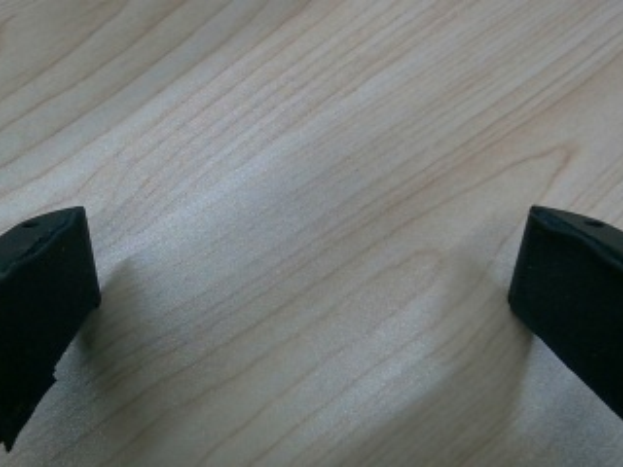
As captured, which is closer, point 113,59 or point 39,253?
point 39,253

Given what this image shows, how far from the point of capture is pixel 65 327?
0.232 feet

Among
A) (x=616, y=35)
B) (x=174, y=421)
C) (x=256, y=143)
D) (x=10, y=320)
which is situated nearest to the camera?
(x=10, y=320)

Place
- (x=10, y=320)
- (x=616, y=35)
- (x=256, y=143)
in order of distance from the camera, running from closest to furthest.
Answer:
(x=10, y=320), (x=256, y=143), (x=616, y=35)

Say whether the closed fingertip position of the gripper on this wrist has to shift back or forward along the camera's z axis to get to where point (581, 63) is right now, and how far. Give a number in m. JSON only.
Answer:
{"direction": "forward", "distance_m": 0.020}

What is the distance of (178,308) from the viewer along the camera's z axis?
0.094 m

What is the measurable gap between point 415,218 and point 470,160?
24 mm

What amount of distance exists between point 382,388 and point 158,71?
10.3cm

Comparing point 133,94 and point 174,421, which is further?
point 133,94

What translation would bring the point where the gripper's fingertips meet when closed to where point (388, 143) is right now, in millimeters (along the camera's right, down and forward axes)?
(20, -26, 3)

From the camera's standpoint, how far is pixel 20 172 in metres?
0.102

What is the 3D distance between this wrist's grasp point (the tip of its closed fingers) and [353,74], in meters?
0.050

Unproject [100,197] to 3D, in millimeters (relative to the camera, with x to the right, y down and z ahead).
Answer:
(-53, -9, 102)

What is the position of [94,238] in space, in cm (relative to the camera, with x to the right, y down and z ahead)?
(-5.3, 0.1, 9.8)

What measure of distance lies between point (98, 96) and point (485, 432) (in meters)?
0.126

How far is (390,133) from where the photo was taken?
0.117 meters

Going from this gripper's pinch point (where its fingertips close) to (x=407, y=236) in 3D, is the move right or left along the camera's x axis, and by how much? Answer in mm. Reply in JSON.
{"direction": "right", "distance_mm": 23}

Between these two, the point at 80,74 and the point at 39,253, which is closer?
the point at 39,253

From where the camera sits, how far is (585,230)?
76mm

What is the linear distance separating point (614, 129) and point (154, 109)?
127 millimetres

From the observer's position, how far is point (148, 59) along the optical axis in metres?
0.119

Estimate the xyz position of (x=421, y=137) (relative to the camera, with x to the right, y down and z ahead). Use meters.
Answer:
(0.029, -0.026, 0.117)

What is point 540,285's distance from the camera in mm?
83

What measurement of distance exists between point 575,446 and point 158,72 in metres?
0.135

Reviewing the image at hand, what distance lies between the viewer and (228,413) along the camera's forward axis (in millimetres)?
87

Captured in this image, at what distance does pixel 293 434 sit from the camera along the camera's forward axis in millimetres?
86
